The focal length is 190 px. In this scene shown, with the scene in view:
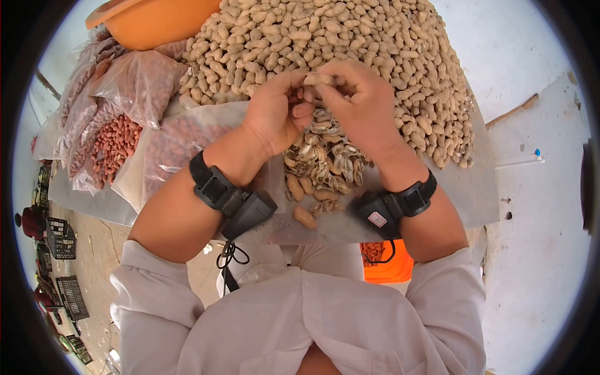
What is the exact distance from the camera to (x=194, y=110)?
0.241 m

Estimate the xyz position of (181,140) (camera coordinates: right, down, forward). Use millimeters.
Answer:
(-181, -69, 235)

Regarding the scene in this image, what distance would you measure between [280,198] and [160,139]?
0.214 meters

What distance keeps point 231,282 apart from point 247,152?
0.410 meters

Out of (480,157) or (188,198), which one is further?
(480,157)

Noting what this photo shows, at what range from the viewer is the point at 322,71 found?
0.181m

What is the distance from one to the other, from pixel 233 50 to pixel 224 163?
198 millimetres

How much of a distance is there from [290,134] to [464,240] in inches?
11.04

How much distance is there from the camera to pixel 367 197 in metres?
0.231

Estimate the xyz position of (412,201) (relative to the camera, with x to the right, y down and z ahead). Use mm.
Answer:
(127, 16, 197)

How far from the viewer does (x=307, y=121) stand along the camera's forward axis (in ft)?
0.775

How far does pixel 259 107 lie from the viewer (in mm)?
180

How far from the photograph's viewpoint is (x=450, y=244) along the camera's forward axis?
188 mm

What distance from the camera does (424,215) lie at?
197mm

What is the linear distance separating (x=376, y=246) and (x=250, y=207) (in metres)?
0.977

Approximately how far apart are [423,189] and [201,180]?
0.803 feet

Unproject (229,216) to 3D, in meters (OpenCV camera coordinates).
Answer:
(-0.084, 0.034, 0.205)

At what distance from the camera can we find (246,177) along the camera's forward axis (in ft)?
0.687

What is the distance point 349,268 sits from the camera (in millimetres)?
465
